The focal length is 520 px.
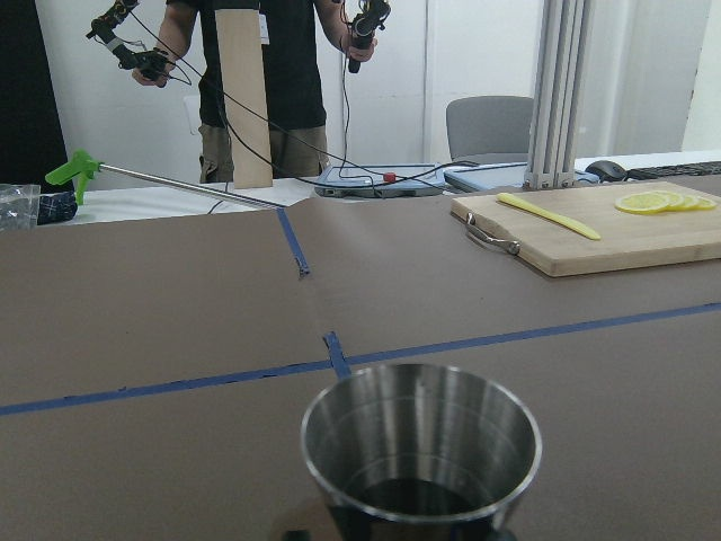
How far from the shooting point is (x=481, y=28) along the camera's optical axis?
2592mm

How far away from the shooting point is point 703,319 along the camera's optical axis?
397 mm

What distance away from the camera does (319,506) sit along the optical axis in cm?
23.8

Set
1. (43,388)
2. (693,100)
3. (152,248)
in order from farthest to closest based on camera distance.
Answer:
(693,100)
(152,248)
(43,388)

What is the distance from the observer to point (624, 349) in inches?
14.08

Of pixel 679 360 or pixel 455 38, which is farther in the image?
pixel 455 38

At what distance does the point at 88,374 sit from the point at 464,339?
0.836ft

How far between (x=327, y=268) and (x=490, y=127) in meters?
2.004

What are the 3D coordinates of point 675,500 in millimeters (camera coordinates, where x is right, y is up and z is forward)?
(143, -103, 237)

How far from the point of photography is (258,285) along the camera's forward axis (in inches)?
18.52

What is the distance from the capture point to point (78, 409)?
1.010 ft

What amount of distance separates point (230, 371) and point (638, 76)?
107.72 inches

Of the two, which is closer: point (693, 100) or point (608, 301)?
point (608, 301)

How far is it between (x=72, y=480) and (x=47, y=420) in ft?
0.195

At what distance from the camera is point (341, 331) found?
1.275ft

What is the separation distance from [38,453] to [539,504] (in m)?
0.253

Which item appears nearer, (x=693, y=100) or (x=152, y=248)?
(x=152, y=248)

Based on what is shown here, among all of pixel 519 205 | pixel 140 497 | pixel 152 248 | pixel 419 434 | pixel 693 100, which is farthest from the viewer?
pixel 693 100

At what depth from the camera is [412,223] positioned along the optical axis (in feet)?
2.083

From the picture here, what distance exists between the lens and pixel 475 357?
0.352 meters

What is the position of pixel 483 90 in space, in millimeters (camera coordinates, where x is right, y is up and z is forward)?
(634, 944, 2705)

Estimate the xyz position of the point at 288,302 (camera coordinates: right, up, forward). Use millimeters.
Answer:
(-60, -24, 437)

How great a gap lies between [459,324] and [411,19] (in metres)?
2.450
